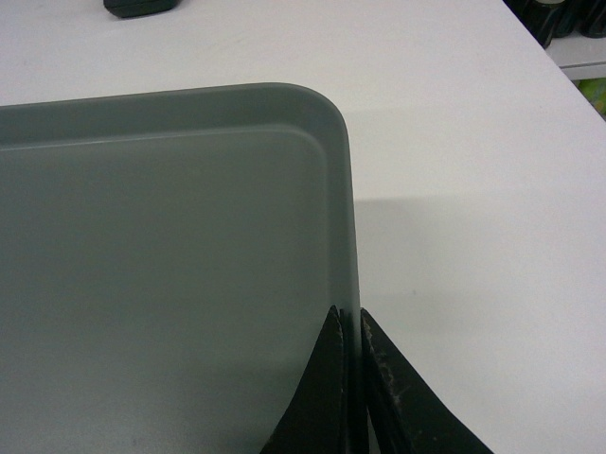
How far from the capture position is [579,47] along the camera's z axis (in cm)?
85.2

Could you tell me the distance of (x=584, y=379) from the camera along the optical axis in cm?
16.3

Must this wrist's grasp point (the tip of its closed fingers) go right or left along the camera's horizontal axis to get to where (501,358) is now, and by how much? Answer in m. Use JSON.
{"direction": "right", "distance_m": 0.079}

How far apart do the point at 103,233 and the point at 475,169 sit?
21.8 cm

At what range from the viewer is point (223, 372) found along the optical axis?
105 mm

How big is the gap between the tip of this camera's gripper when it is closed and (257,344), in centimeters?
2.7

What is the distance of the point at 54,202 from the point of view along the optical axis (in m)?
0.153

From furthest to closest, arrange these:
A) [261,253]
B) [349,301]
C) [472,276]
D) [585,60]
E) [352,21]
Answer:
[585,60] > [352,21] > [472,276] > [261,253] > [349,301]

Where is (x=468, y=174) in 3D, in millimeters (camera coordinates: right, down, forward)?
(103, -39, 245)

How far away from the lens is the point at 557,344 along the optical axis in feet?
0.568

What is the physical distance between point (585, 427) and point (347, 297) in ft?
0.436

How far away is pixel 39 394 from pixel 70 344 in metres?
0.015

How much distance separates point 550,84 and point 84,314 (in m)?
0.344

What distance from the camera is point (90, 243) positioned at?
5.41 inches

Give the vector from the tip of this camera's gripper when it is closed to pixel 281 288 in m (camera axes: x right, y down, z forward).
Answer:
(-0.018, -0.006, 0.018)

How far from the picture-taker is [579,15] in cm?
85.7

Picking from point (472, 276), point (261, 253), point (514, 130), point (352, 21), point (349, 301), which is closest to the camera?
point (349, 301)

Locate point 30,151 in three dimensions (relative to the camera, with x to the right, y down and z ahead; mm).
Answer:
(-126, -37, 170)

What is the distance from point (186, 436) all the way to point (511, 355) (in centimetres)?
14.6

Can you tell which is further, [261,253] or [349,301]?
[261,253]

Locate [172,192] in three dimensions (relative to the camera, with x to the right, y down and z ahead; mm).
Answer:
(-53, -16, 147)

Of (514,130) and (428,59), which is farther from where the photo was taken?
(428,59)

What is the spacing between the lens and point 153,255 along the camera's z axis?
131 mm

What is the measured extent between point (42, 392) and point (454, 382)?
15.4cm

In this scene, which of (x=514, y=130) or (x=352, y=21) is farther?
(x=352, y=21)

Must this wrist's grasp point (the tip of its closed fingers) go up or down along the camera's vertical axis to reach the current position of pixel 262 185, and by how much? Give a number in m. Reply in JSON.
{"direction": "up", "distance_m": 0.041}

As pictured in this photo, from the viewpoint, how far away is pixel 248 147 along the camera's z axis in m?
0.157
